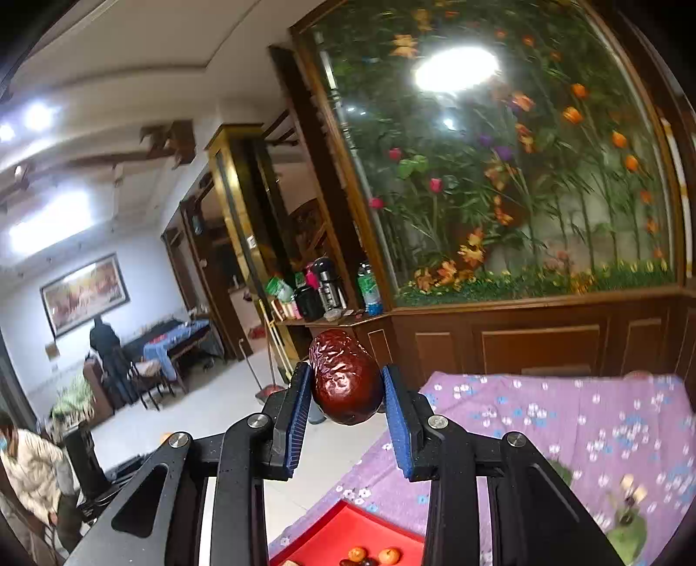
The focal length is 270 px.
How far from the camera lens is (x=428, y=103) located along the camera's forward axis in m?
1.04

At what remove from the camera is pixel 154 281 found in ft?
13.22

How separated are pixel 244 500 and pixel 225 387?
334.0 cm

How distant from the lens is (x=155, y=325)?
3.88m

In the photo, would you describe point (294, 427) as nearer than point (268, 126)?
Yes

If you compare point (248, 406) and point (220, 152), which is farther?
point (248, 406)

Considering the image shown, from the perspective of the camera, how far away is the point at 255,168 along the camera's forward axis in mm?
2076

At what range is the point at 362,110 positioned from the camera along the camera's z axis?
4.139 ft

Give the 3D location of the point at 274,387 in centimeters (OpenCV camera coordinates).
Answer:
(-66.7, 83.7, 241.0)

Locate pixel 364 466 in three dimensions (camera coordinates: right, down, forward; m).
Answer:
(0.049, 0.398, 0.549)

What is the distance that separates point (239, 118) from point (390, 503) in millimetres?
2833

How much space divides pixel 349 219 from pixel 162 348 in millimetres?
2850

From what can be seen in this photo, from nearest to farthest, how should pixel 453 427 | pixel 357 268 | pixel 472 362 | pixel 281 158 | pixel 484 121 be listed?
pixel 453 427, pixel 484 121, pixel 472 362, pixel 357 268, pixel 281 158

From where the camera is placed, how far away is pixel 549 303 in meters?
0.99

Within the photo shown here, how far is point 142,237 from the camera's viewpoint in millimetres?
3838

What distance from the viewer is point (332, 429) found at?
1.77 meters

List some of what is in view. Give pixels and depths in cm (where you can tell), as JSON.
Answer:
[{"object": "red tray", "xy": [331, 536]}, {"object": "wrinkled red date", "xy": [344, 383], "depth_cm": 10.3}, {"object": "purple flowered cloth", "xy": [544, 418], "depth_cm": 46.4}]
